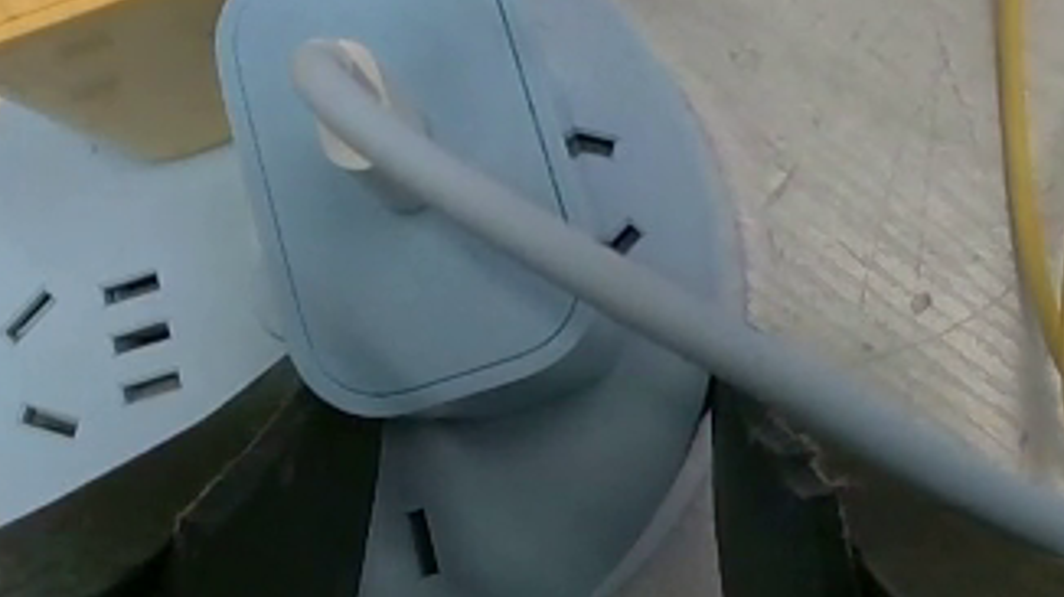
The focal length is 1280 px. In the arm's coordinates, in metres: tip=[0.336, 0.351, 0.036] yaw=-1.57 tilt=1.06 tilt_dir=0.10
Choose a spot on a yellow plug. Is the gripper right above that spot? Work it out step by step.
Yellow plug: at (73, 11)
Going straight down, the gripper lands at: (547, 353)
Gap right in the picture ≈ -0.037 m
Gap up in the picture ≈ 0.029 m
Picture right, in the arm's axes = (cos(yaw), sin(yaw)) = (cos(-1.57), sin(-1.57)) = (0.001, -1.000)
Picture up, in the arm's axes = (-sin(yaw), cos(yaw)) = (1.000, 0.001)
Move = gap right * picture right + gap up * picture up = -0.037 * (0.001, -1.000) + 0.029 * (1.000, 0.001) = (0.029, 0.037) m
New position = tip + move = (0.336, 0.351) + (0.029, 0.037) = (0.365, 0.388) m
Distance to move = sqrt(0.029^2 + 0.037^2) = 0.047 m
Lined up (within 0.02 m)? 0.047 >= 0.02, so no
